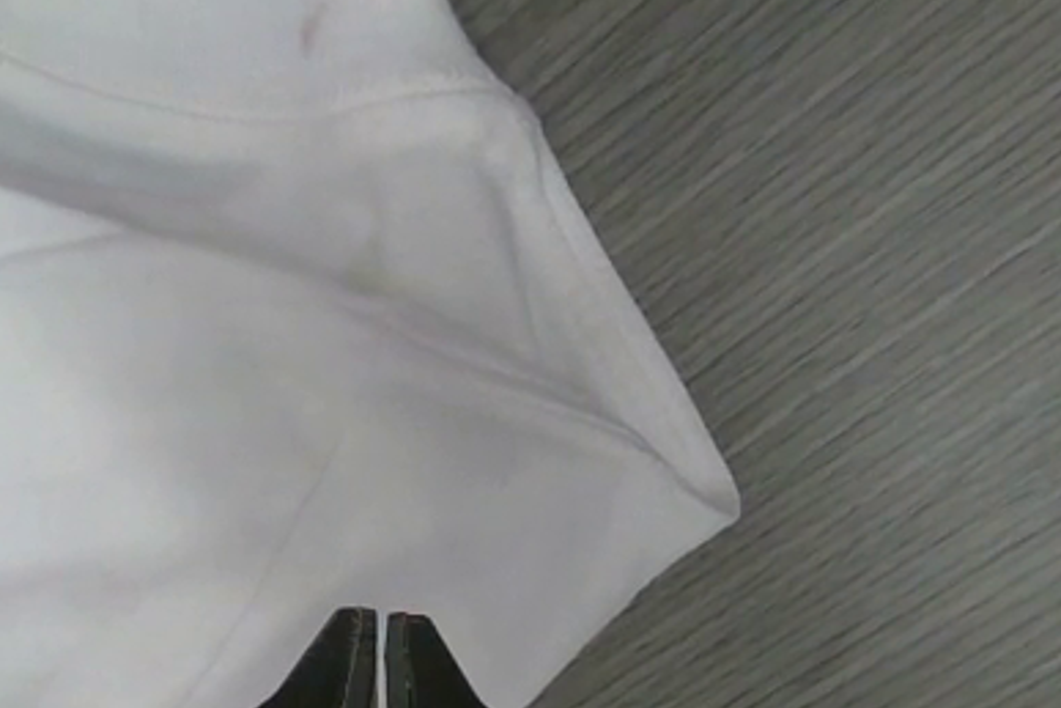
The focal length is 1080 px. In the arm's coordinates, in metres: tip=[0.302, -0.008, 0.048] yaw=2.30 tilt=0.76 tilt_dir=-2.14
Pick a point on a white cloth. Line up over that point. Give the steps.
White cloth: at (28, 322)
Where the gripper would land: (429, 592)
Error right in the image ~ -0.070 m
Error up in the image ~ 0.044 m
Image right, in the arm's axes = (cos(yaw), sin(yaw)) = (cos(2.30), sin(2.30)) = (-0.666, 0.746)
Image up, in the arm's axes = (-sin(yaw), cos(yaw)) = (-0.746, -0.666)
Move = error right * image right + error up * image up = -0.070 * (-0.666, 0.746) + 0.044 * (-0.746, -0.666) = (0.014, -0.082) m
Goal = tip + move = (0.302, -0.008) + (0.014, -0.082) = (0.316, -0.090) m
Distance to move = sqrt(0.014**2 + (-0.082)**2) = 0.083 m
Lined up to begin with (within 0.02 m)? 0.083 >= 0.02, so no
